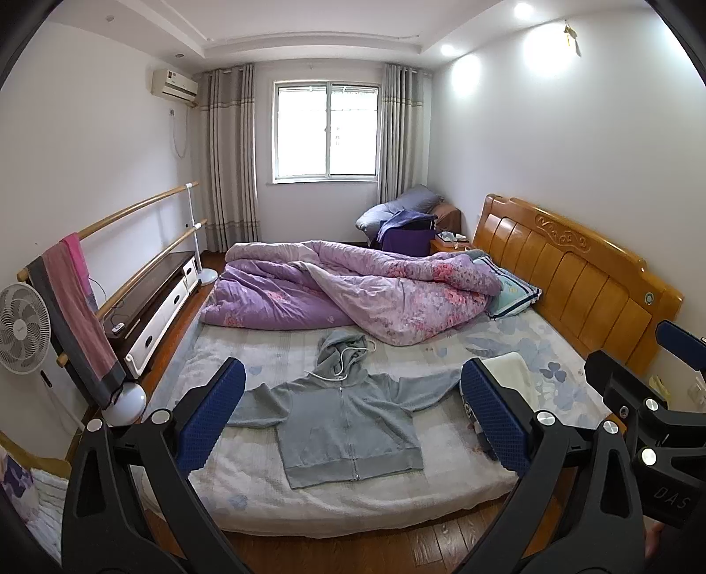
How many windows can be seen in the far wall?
Just one
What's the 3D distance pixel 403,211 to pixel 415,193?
1.8 feet.
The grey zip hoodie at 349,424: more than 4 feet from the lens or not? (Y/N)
N.
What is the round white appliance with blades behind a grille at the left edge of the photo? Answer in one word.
Fan
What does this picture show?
A wide-angle view of a bedroom, with a garment laid flat and crumpled bedding on a bed, and black and blue gripper jaws in the foreground.
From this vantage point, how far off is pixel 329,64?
9.0 feet.
